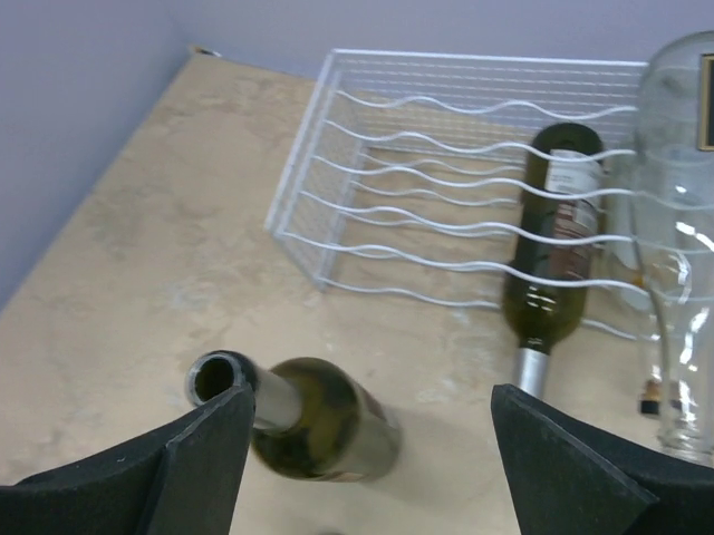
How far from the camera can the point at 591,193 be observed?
0.390 m

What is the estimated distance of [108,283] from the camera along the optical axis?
610 millimetres

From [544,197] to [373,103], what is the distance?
19.9cm

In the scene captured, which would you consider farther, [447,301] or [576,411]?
[447,301]

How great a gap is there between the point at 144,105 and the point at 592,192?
65.1 cm

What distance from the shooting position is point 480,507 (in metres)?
0.412

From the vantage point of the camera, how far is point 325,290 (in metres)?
0.535

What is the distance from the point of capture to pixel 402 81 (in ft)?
1.544

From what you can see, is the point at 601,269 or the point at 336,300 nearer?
the point at 601,269

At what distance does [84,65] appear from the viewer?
65.0 cm

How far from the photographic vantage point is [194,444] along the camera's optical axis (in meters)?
0.097

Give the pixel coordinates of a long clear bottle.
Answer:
(696, 190)

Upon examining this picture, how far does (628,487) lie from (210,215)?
60.1cm

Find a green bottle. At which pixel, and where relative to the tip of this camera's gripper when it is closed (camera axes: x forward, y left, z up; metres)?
(558, 234), offset (0.264, -0.169, 0.066)

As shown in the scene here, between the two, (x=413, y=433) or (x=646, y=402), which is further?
(x=413, y=433)

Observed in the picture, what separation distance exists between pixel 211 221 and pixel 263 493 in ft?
1.068

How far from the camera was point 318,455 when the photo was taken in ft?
0.904

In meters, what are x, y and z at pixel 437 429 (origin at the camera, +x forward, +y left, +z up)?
(0.447, -0.076, -0.152)

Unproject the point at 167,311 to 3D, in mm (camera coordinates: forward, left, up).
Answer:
(571, 219, -51)
